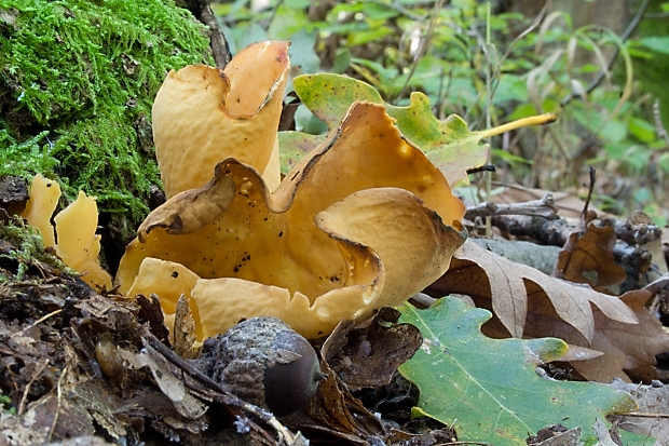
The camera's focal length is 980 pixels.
Give an estimate of the distance between the twig @ (515, 208) and the green oak leaf @ (409, 121). Use m. Answer: Roughly 0.051 m
In this image, is the leaf stem @ (518, 124) over 0.2 m away from the camera? True or false? Answer: True
Judge whether the green oak leaf @ (409, 121) lies more than 0.6 m away from the camera. True or false? Answer: False
Where along the depth axis is the acorn @ (263, 364), counting from the camera, in m? Answer: Roughly 0.183 m
Determine whether point (36, 254) is positioned farther from the camera than the twig @ (515, 208). True or false? Answer: False
Depth estimate for point (53, 17), please. Use m. Answer: Roughly 0.235 m
